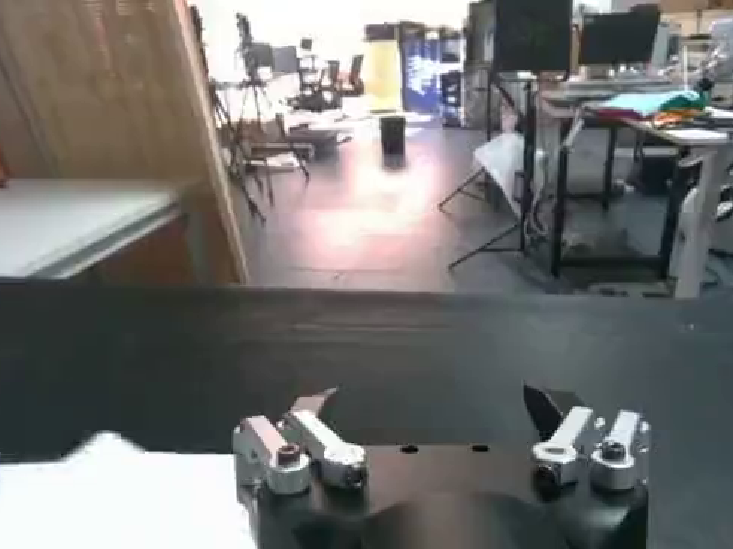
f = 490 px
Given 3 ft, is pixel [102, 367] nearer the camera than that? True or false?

true

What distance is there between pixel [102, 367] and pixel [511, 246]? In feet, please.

8.0 ft

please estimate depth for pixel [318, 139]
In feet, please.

18.6 ft

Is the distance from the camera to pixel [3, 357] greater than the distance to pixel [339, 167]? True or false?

false

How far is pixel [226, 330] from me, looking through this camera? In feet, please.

1.8 ft

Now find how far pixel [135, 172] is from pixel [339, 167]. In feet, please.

11.6 ft

